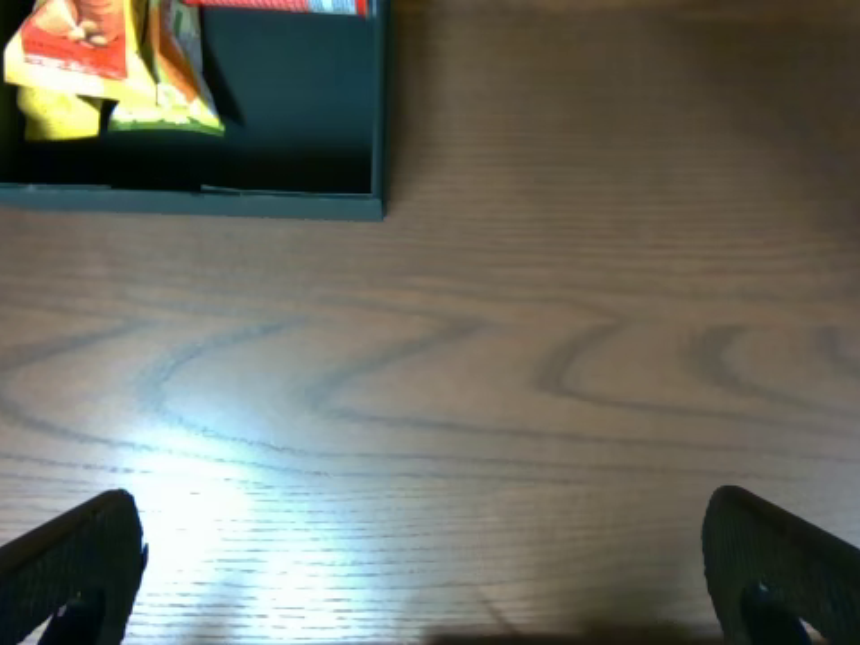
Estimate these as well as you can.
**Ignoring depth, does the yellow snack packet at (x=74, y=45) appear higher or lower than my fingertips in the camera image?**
higher

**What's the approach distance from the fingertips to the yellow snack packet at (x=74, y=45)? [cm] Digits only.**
22.2

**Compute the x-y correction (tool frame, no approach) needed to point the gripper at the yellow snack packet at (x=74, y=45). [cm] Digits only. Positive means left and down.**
[15.9, -7.6]

